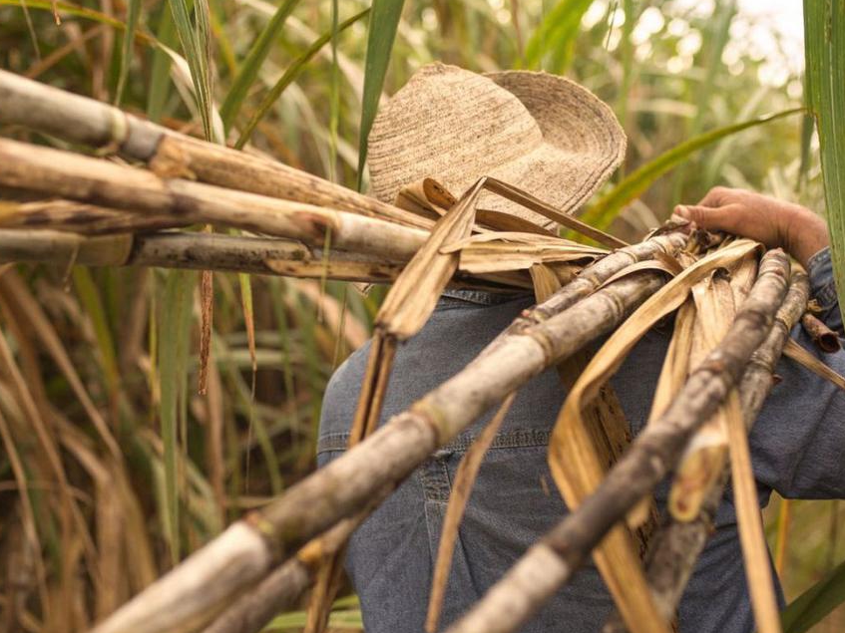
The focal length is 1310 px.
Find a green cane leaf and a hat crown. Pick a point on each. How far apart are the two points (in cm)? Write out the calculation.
Green cane leaf: at (664, 166), depth ≈ 174.3 cm
Hat crown: at (495, 138), depth ≈ 167.6 cm
Gap in the image plane ≈ 23.6 cm
Depth gap = 174.3 - 167.6 = 6.7 cm
Total distance = √(gap in the image plane² + depth gap²) = √(23.6² + 6.7²) = 24.5 cm
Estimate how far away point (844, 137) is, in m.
1.176
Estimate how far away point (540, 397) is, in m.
1.508
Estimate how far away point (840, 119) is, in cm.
116.9
